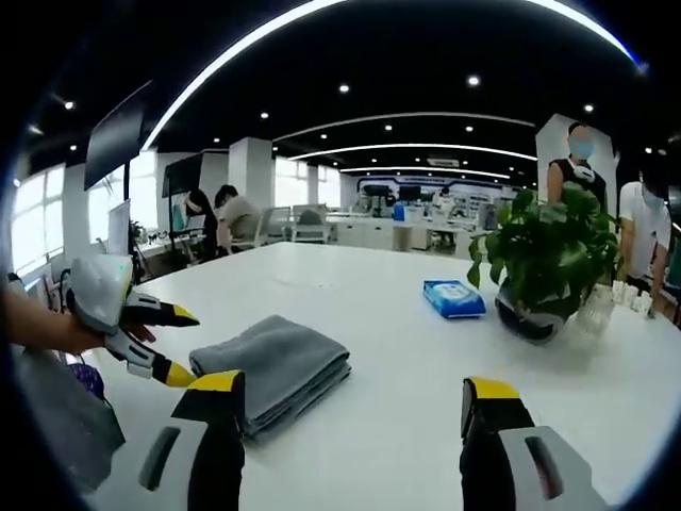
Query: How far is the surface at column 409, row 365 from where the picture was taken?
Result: 12.3 inches
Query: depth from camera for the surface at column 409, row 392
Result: 10.2 inches
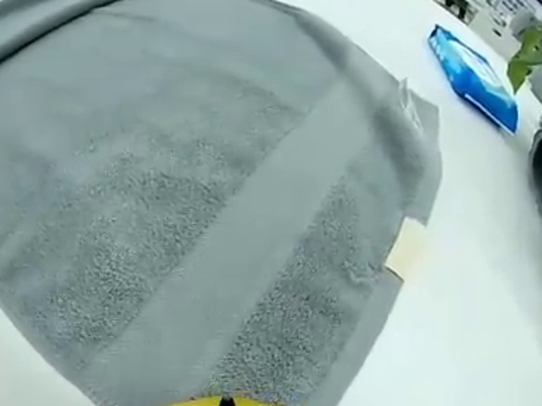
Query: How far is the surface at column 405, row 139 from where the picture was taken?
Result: 7.9 inches
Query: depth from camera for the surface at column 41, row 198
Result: 4.6 inches
